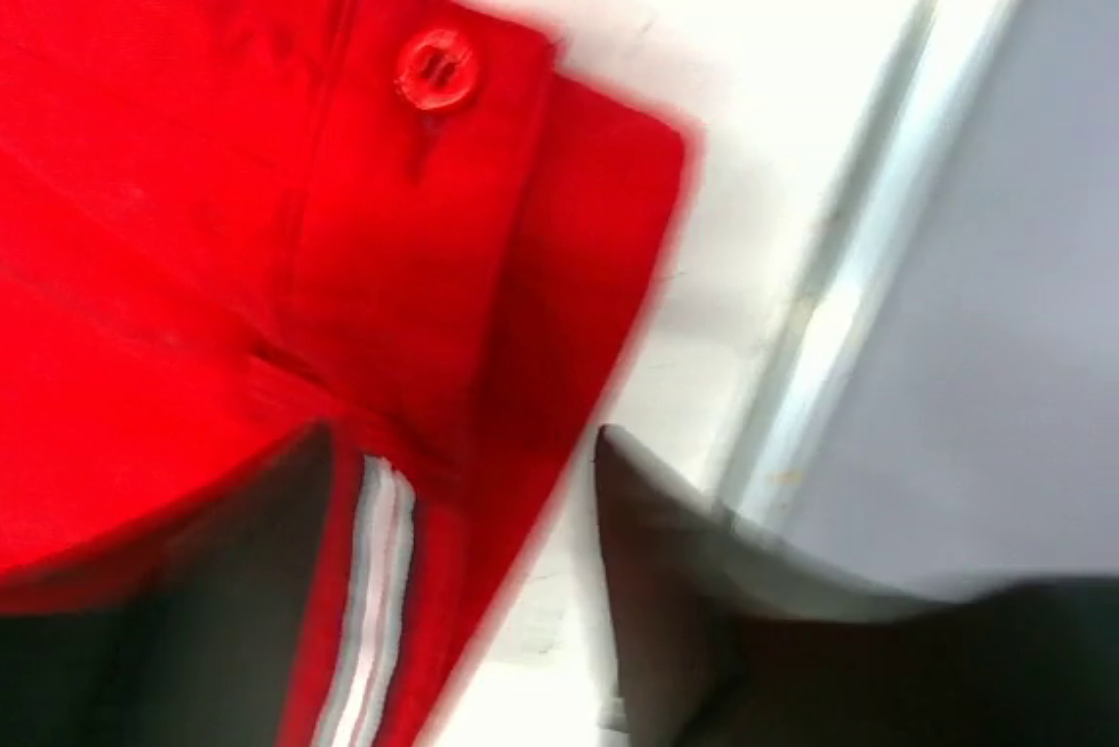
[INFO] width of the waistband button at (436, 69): 1.8 centimetres
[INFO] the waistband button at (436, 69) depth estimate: 15.9 centimetres
